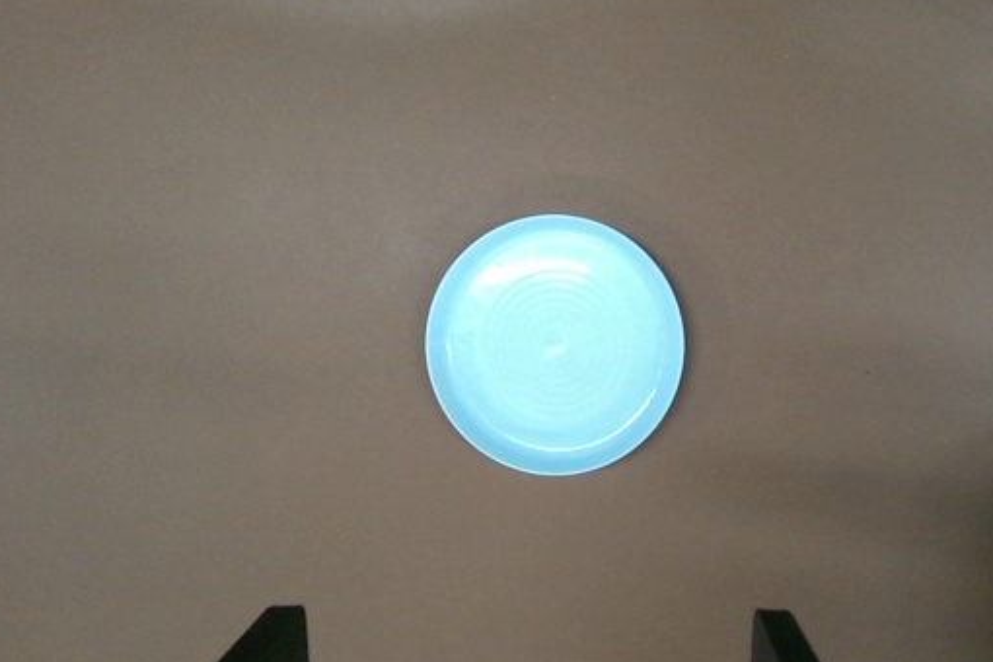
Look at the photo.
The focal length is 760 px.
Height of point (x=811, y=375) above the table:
0mm
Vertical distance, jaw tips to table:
394mm
